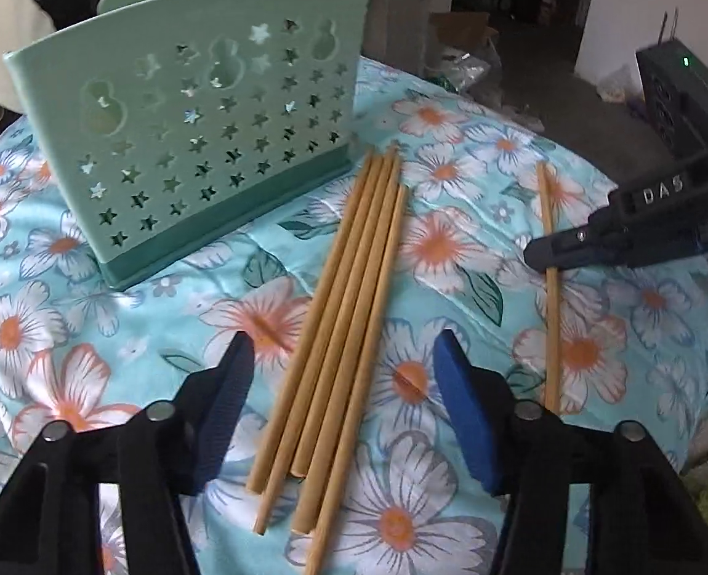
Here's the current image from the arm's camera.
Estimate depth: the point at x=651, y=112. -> Approximately 6.7 inches.
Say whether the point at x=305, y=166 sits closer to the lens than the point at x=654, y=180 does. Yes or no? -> no
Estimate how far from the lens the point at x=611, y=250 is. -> It's about 6.8 inches away.
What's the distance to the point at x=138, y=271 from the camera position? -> It's about 7.2 inches away.
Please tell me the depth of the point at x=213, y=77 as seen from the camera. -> I'd estimate 5.6 inches.
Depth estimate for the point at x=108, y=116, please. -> That's 4.6 inches.
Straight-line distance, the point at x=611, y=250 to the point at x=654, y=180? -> They're about 2.4 inches apart.
